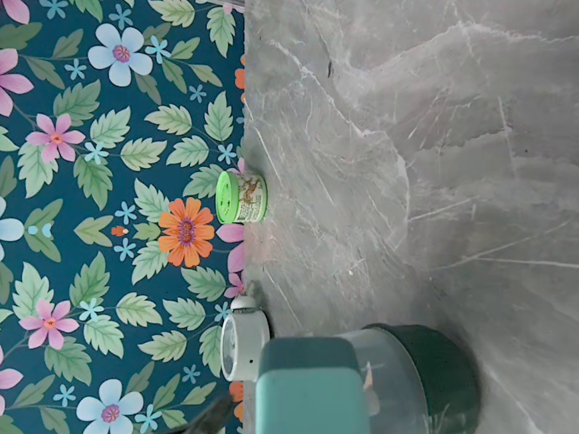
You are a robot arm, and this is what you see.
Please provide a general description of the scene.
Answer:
A grey, marble-patterned surface with pale veins fills the right side of the view, and a dark blue floral pattern covers the left side. Several small items sit near the boundary between the two, while a teal item and a clear and dark green cylindrical item appear at the bottom.
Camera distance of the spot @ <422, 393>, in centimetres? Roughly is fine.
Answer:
25
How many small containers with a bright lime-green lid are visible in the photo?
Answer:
There is one such container.
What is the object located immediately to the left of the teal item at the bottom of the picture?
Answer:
It is a white object with a round face, resembling a small clock.
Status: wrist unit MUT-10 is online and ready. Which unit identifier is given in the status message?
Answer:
MUT-10
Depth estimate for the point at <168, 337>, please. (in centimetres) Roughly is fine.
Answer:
73
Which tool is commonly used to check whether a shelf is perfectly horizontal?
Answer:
A spirit level
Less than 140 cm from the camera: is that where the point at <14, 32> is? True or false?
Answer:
True.
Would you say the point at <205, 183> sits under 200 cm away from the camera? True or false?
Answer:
True.
